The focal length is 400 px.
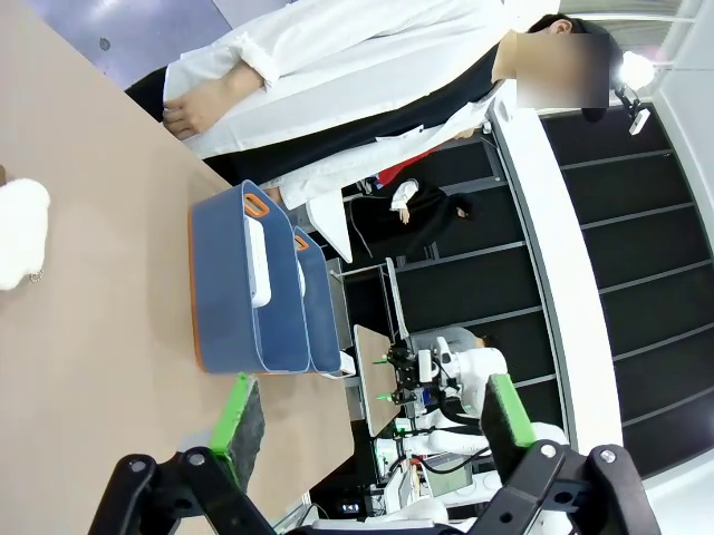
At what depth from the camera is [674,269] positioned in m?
3.338

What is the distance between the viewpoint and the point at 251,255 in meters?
0.522

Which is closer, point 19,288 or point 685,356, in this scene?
point 19,288

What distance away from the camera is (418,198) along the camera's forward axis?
2.886 meters

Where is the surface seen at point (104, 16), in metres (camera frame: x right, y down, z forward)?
(-1.277, -1.304, 1.456)

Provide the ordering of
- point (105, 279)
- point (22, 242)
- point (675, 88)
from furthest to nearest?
point (675, 88) > point (105, 279) > point (22, 242)

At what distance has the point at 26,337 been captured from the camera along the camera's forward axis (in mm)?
250

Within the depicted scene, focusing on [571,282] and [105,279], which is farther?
[571,282]

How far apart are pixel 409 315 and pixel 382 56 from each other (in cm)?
335.0

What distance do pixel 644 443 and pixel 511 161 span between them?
3.263m

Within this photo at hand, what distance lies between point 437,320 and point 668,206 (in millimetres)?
2926

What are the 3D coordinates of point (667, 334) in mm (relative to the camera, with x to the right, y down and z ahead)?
(3179, 628, 3239)

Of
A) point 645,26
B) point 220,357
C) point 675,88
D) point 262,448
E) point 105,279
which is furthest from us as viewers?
point 675,88

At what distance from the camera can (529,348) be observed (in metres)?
3.551

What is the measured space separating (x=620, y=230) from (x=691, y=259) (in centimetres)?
96.3

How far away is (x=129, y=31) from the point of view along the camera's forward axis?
1681mm

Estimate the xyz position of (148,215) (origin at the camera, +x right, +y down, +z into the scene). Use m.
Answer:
(-0.261, -0.073, 0.461)

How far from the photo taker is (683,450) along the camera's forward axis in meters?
2.940

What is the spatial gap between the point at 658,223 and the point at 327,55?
4.347 m

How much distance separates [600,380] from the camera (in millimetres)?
3279

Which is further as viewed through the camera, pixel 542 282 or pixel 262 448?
pixel 542 282

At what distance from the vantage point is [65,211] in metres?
0.320

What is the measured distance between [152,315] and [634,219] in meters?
4.482
